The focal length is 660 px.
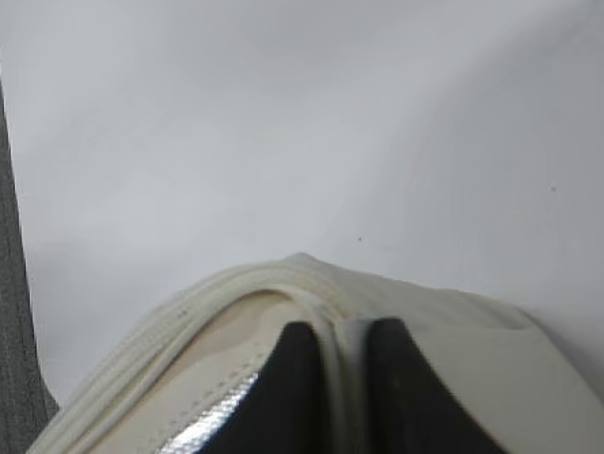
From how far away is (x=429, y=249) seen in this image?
26.5cm

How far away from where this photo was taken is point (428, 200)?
0.885ft

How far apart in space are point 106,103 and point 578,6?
287 mm

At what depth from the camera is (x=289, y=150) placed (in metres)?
0.322

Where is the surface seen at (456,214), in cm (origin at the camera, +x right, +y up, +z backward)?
(6.1, 0.5, -26.1)

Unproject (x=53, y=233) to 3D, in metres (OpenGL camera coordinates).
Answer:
(-0.155, -0.004, -0.435)

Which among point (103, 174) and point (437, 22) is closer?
point (437, 22)

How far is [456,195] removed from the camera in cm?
26.2

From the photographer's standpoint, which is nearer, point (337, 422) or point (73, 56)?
point (337, 422)

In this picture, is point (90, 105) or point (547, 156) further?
point (90, 105)

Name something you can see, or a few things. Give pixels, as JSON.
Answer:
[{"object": "bag", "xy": [364, 306]}]

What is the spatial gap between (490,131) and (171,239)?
0.605 ft

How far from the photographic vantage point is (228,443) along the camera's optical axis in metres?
0.080

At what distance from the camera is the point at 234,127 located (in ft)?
1.147

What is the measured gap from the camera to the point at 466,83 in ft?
0.879

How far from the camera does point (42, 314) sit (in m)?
0.426

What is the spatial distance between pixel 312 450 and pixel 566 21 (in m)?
0.212

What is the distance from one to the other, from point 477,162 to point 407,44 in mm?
66
